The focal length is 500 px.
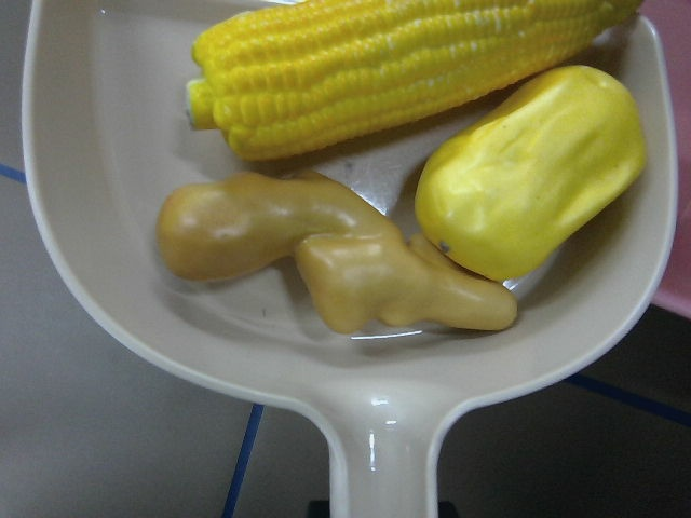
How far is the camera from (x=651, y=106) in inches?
7.96

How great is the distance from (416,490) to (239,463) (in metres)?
0.363

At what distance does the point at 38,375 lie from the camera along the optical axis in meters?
0.482

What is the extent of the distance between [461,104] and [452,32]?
30mm

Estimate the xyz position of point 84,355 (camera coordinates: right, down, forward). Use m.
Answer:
(-0.243, 0.087, 0.467)

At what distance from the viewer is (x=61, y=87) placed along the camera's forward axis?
182 mm

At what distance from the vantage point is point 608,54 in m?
0.213

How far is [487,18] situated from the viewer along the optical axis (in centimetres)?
17.6

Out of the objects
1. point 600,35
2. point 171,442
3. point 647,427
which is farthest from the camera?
point 171,442

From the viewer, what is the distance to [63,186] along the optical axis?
0.174 metres

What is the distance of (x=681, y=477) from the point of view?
0.381 metres

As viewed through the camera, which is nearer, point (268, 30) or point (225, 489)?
point (268, 30)

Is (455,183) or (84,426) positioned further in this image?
(84,426)

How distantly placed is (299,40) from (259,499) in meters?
0.424

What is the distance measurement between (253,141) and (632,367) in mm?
333

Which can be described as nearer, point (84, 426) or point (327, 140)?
point (327, 140)

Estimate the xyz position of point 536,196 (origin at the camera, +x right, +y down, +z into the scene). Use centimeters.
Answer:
(6.6, -2.3, 17.5)

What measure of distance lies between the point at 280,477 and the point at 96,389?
0.628 feet

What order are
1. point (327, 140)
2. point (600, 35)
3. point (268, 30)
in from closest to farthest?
point (268, 30) < point (327, 140) < point (600, 35)

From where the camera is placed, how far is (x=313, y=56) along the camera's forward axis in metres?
0.172

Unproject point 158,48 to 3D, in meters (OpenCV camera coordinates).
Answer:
(-0.079, -0.090, 0.211)

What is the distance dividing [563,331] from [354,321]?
76 millimetres

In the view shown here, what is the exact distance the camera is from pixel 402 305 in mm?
187
